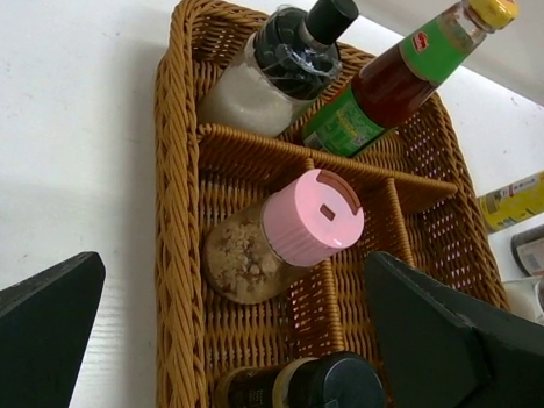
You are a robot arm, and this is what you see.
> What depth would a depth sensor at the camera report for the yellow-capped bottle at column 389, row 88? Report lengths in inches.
That's 12.7 inches.
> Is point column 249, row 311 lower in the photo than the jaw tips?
Yes.
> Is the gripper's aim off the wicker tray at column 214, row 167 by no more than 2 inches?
no
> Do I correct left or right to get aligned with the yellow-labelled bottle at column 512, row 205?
Confirmed: right.
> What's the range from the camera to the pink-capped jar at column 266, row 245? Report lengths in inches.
Looks like 10.2 inches.
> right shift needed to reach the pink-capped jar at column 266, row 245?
yes
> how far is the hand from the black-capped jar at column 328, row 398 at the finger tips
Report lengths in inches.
3.5 inches in a straight line.
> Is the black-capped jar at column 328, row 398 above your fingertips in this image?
No.
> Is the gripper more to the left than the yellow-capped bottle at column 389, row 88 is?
yes
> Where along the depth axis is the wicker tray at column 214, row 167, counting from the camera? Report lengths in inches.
It's 13.4 inches away.
